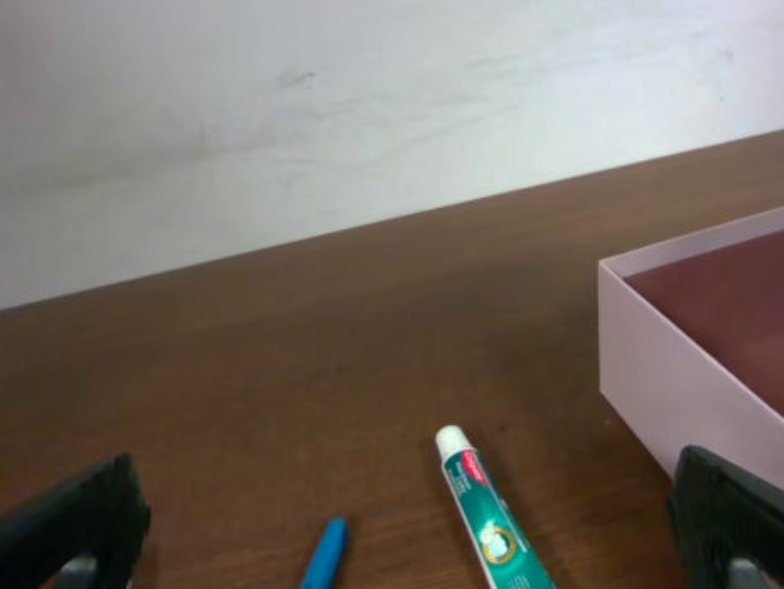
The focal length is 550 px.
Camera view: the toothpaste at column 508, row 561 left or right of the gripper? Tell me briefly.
Easy: right.

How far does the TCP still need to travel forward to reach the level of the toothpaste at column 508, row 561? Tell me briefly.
Close to 3.5 inches.

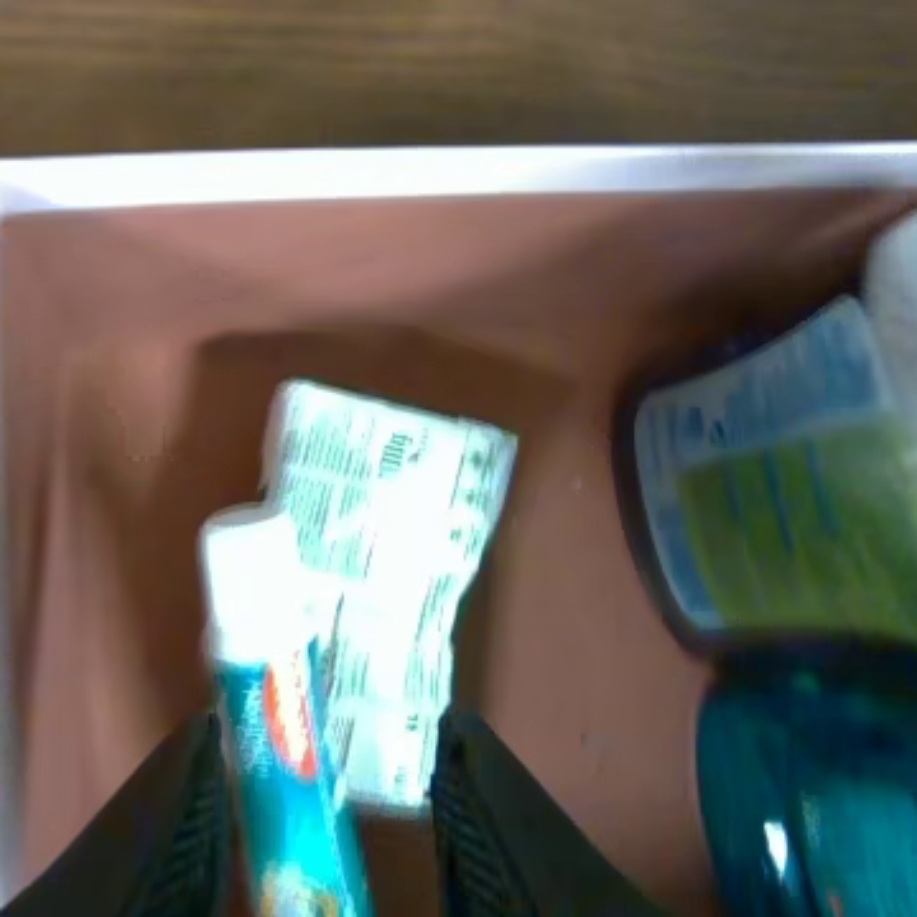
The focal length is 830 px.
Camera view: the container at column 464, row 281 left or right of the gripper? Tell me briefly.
Easy: right.

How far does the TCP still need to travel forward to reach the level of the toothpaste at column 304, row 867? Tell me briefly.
Close to 0.6 inches.

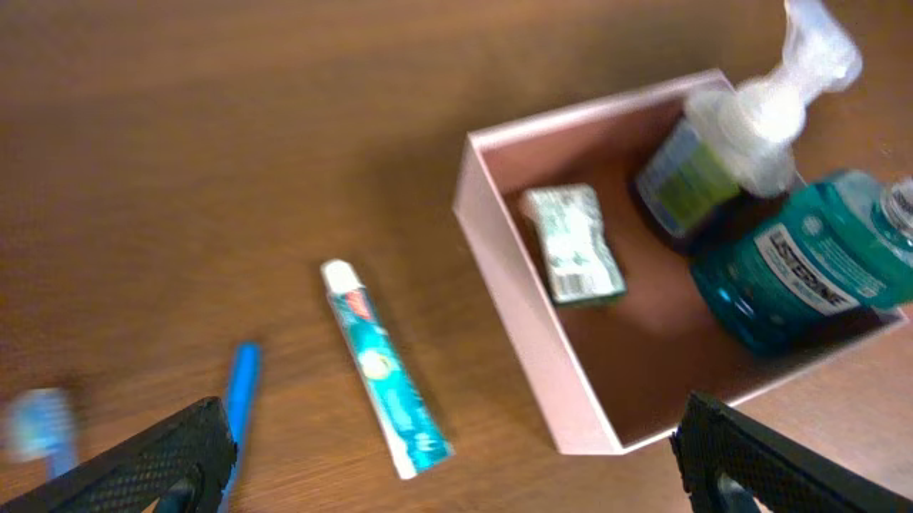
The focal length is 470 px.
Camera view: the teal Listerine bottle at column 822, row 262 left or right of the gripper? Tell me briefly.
Easy: right.

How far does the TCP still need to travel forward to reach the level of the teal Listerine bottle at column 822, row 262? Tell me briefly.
Close to 6.1 inches.

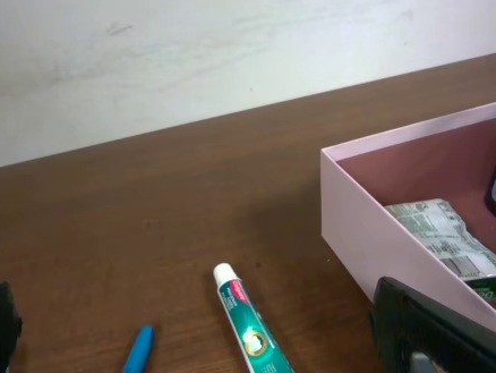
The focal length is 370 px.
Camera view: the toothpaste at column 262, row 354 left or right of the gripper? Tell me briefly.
Easy: right.

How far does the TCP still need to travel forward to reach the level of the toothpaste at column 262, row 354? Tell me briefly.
Close to 3.5 inches.

